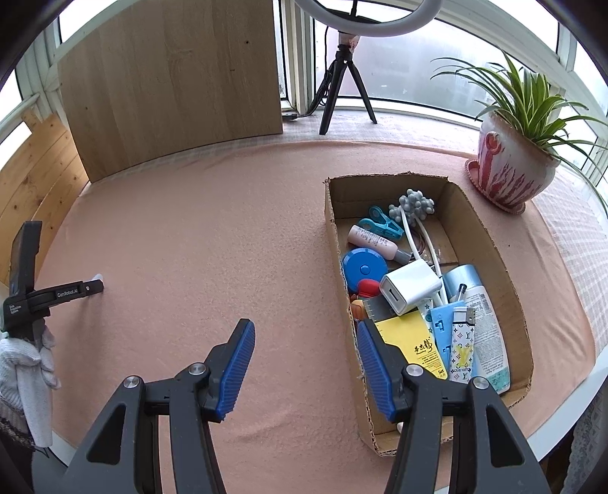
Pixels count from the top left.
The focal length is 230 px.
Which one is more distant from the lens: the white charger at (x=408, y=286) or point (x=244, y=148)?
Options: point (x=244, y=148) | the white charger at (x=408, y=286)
point (x=244, y=148)
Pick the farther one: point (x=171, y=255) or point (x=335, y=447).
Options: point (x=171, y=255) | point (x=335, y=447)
point (x=171, y=255)
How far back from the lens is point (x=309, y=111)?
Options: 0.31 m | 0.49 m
0.49 m
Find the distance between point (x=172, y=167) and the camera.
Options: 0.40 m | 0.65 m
0.40 m
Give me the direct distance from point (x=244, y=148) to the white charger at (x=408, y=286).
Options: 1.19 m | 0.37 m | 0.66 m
0.37 m
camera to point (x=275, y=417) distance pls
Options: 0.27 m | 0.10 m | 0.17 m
0.17 m
